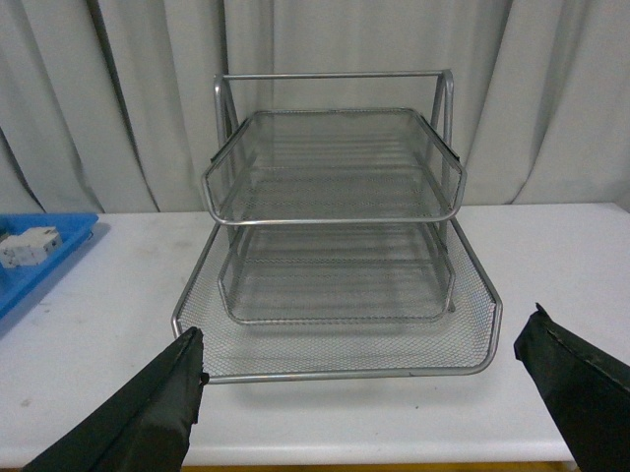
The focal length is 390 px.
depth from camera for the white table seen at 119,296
20.7 inches.

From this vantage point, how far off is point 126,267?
22.8 inches.

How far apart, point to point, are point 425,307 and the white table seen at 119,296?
15.9 inches.

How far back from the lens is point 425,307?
19.4 inches.

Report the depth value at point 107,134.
24.5 inches.

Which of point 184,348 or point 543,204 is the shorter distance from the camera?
Point 184,348.

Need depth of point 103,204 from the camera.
27.6 inches.

